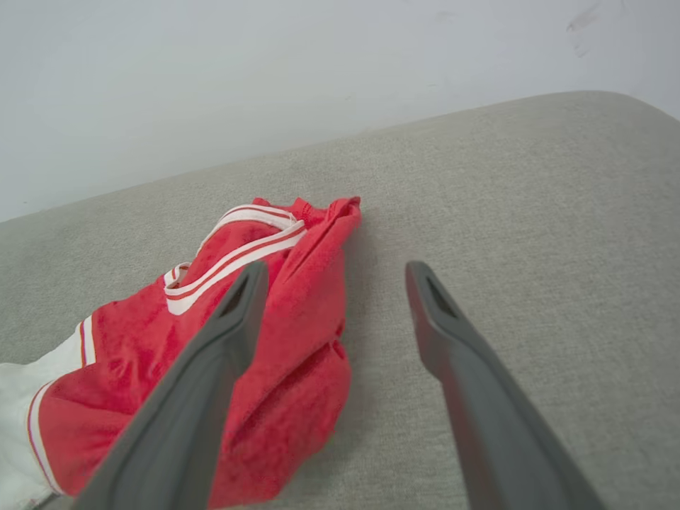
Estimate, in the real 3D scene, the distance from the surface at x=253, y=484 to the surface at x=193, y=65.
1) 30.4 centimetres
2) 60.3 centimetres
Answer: 2) 60.3 centimetres
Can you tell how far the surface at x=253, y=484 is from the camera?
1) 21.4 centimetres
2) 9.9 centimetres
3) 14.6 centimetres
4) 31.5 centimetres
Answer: 3) 14.6 centimetres
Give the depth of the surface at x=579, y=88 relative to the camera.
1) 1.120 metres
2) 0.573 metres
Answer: 2) 0.573 metres
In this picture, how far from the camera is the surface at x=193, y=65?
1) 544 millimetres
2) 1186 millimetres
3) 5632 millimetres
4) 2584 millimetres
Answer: 1) 544 millimetres
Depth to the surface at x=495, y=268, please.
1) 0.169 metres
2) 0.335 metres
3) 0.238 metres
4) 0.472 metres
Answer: 3) 0.238 metres
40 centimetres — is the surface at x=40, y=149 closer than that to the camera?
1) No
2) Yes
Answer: 1) No
